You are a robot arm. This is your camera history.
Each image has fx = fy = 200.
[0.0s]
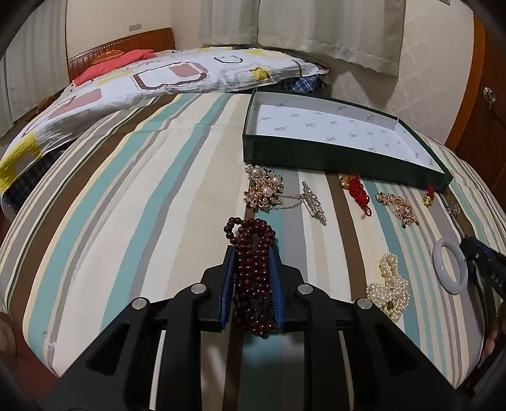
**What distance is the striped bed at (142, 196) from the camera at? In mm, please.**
172

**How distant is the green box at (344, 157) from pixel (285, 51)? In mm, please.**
1117

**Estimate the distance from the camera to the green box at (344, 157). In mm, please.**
191

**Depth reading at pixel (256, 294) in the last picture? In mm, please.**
103

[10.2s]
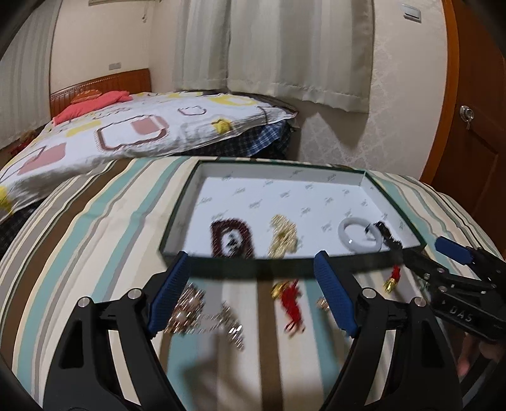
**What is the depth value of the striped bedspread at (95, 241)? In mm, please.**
196

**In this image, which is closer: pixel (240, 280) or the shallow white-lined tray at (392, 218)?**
pixel (240, 280)

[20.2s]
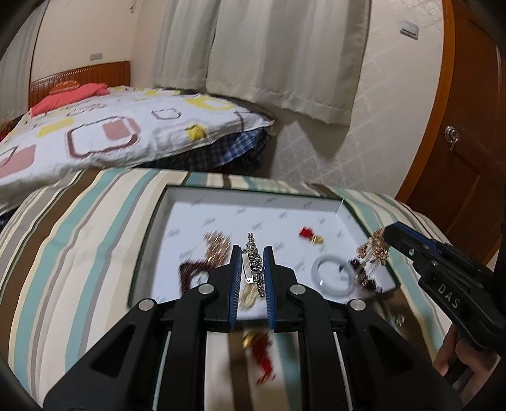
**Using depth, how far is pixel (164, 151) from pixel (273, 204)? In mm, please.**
427

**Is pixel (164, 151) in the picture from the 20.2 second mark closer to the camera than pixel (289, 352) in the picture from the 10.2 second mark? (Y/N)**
N

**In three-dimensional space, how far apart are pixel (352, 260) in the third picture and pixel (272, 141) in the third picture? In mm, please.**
874

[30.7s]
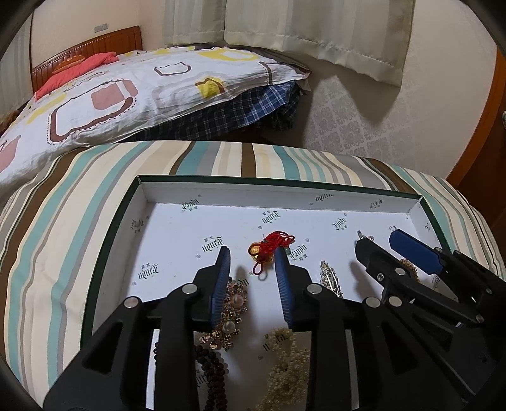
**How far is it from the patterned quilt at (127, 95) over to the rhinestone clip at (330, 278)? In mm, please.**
565

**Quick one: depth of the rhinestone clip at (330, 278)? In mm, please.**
143

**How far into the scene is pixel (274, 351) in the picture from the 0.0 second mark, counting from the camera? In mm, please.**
93

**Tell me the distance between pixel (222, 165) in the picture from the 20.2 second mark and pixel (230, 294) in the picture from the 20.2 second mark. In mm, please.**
782

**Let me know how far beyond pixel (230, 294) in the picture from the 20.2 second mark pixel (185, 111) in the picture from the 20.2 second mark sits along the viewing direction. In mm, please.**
639

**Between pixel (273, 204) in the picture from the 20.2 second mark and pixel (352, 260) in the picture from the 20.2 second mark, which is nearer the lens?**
pixel (352, 260) in the picture from the 20.2 second mark

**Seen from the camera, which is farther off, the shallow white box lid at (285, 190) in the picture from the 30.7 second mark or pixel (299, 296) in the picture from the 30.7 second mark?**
shallow white box lid at (285, 190) in the picture from the 30.7 second mark

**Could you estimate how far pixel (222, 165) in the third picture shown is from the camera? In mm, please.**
818

